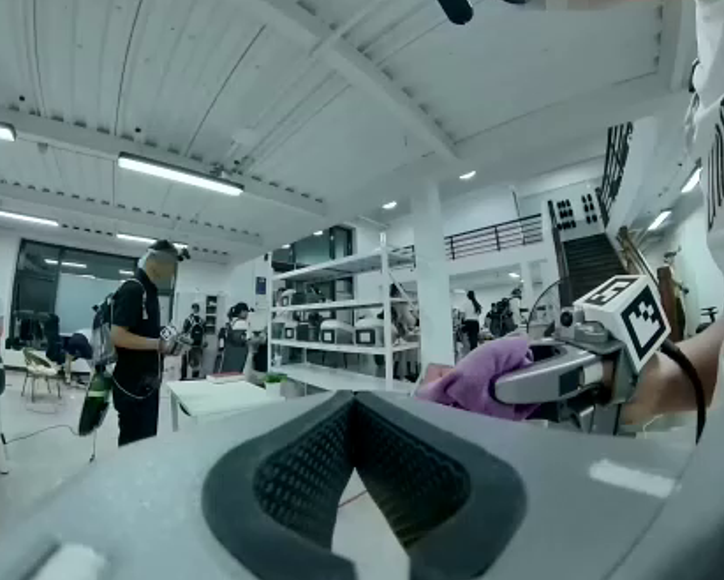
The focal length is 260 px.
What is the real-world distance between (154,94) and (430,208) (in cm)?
274.2

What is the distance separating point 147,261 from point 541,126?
3386 millimetres

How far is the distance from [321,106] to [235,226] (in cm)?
330.9

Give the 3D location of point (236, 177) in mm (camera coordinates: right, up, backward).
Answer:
(-1491, 1334, -2803)

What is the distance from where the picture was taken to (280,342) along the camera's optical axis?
339.7 centimetres

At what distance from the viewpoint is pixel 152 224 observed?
370.6cm

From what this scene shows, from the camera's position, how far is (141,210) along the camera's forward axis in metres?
3.434

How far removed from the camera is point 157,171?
190.1cm

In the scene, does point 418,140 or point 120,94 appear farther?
point 418,140

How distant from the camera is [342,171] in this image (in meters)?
2.935

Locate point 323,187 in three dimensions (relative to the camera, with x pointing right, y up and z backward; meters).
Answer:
(-0.504, 1.342, -3.302)

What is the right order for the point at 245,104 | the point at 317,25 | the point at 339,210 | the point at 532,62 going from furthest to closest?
the point at 339,210
the point at 245,104
the point at 532,62
the point at 317,25

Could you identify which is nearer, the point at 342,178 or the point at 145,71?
the point at 145,71

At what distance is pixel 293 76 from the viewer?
5.009ft

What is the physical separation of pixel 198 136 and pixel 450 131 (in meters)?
2.452

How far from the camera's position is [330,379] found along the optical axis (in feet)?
9.880

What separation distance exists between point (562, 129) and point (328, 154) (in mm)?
2311

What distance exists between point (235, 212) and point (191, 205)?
0.703 metres

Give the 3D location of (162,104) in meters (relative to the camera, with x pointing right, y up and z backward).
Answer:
(-1.657, 1.520, -1.568)

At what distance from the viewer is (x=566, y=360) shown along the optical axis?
201mm

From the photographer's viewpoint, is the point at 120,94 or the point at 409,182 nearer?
the point at 120,94

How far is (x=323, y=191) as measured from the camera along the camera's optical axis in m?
3.392

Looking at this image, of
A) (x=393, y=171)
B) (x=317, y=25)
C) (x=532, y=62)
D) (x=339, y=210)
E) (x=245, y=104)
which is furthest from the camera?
(x=339, y=210)
